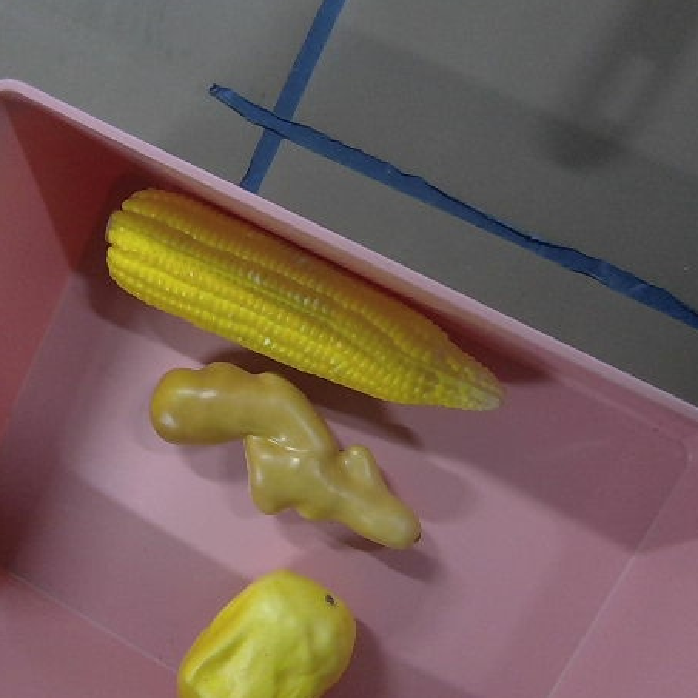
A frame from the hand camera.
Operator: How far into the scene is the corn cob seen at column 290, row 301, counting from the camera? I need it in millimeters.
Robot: The estimated depth of the corn cob seen at column 290, row 301 from the camera is 300 millimeters.
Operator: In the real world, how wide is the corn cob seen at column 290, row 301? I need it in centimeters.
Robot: Edge to edge, the corn cob seen at column 290, row 301 spans 4.5 centimeters.
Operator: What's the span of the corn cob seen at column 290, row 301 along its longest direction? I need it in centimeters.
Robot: From one end to the other, the corn cob seen at column 290, row 301 is roughly 18.5 centimeters.
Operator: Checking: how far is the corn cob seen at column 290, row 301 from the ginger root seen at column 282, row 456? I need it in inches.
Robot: The distance from the corn cob seen at column 290, row 301 to the ginger root seen at column 282, row 456 is 2.8 inches.
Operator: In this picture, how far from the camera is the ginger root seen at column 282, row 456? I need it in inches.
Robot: In camera coordinates, the ginger root seen at column 282, row 456 has a depth of 12.7 inches.
